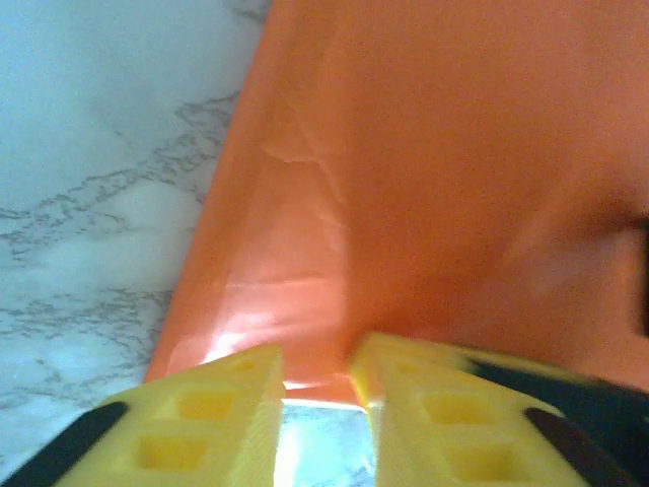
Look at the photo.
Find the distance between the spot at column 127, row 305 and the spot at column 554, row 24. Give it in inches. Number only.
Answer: 5.0
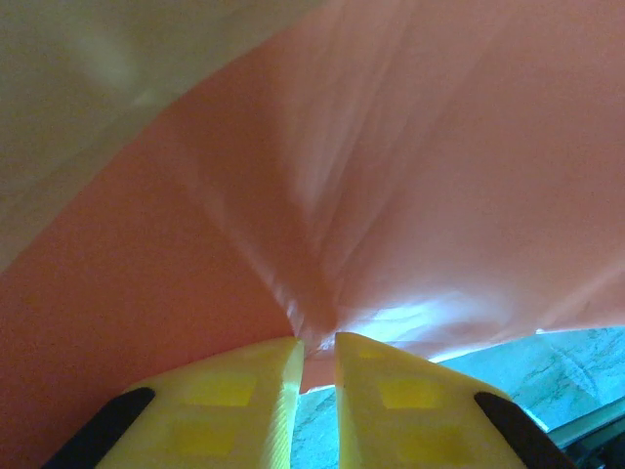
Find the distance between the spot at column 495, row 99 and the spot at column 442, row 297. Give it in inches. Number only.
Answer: 2.1
